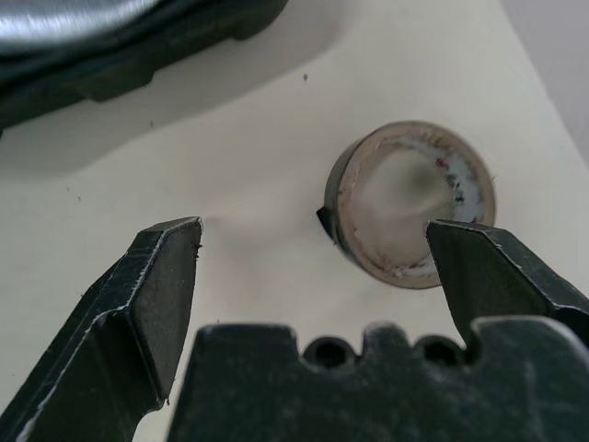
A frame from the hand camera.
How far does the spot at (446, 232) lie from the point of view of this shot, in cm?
9.7 centimeters.
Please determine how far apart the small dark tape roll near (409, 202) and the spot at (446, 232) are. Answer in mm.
28 millimeters.
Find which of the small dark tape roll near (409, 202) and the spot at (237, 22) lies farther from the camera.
The small dark tape roll near (409, 202).
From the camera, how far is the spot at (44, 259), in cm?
10.7 centimeters.
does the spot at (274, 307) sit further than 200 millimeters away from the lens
No.
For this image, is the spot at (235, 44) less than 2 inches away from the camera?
No.
